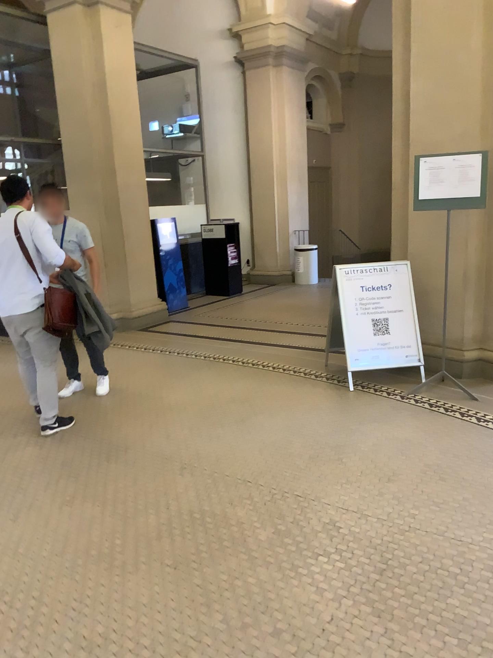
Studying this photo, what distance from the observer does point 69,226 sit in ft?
12.9

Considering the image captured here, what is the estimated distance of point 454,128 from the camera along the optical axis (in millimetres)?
4320

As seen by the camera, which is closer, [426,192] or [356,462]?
[356,462]

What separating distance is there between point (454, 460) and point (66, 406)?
115 inches

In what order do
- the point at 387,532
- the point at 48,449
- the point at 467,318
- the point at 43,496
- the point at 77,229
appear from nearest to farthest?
the point at 387,532 < the point at 43,496 < the point at 48,449 < the point at 77,229 < the point at 467,318

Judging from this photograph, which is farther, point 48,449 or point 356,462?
point 48,449

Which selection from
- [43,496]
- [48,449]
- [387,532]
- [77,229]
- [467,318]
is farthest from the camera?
[467,318]

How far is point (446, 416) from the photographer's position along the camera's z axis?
3859 millimetres

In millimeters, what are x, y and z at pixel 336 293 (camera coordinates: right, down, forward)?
(783, -300, 4820)

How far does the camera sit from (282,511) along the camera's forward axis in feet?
9.12

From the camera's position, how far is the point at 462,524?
2584 mm

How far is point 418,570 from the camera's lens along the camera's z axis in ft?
7.52

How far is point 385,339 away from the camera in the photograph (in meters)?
4.61

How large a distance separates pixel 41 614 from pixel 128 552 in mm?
458

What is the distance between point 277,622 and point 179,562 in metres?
0.56

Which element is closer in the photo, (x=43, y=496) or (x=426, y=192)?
(x=43, y=496)

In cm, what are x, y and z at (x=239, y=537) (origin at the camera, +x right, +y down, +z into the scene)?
(-4, 99, 259)

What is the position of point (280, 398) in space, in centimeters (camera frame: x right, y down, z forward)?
(26, 57, 439)

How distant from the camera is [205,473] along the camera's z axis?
3.23 metres

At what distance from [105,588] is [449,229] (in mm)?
3730

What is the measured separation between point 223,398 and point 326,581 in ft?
7.53

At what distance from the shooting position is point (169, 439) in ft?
12.2

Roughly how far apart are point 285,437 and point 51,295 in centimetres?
184
